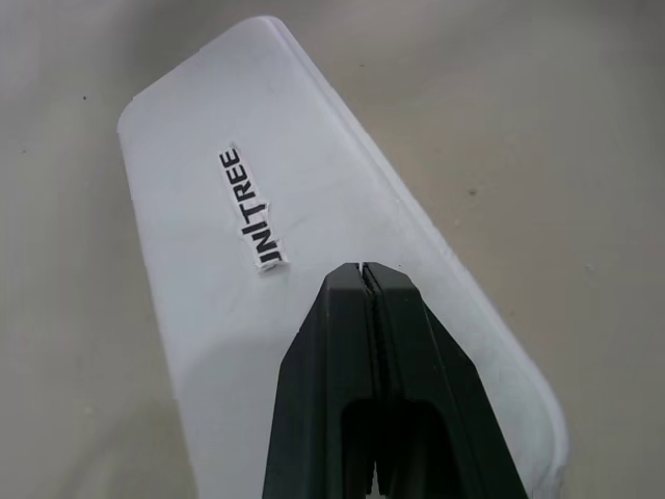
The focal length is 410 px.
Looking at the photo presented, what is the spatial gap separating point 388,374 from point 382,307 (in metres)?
0.013

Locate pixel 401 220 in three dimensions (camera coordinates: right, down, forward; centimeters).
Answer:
(1.8, -0.8, 10.7)

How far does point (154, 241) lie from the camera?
5.13 inches

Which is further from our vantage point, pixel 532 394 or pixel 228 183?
pixel 228 183

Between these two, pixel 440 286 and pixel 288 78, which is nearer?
pixel 440 286

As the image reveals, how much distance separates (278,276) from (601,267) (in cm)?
8.5

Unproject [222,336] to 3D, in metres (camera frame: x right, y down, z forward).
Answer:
(-0.029, 0.023, 0.109)

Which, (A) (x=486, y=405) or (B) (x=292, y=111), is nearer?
(A) (x=486, y=405)

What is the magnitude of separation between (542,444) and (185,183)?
0.119 metres

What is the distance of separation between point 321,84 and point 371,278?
0.089 m

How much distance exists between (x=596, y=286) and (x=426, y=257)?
0.044m

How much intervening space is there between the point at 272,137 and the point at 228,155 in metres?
0.015

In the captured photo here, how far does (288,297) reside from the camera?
0.108 meters

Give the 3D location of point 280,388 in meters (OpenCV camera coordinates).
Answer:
(-0.008, 0.021, 0.064)

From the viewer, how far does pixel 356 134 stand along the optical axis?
0.415 feet

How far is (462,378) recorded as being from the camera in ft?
0.210

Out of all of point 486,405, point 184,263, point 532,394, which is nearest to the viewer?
point 486,405

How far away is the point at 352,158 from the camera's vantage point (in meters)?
0.119

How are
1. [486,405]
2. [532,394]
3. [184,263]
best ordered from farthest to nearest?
[184,263], [532,394], [486,405]

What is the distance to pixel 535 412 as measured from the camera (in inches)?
3.15

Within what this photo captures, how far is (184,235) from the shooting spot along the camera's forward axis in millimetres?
124

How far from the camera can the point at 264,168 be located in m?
0.124

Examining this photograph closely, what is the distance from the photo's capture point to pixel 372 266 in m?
0.084
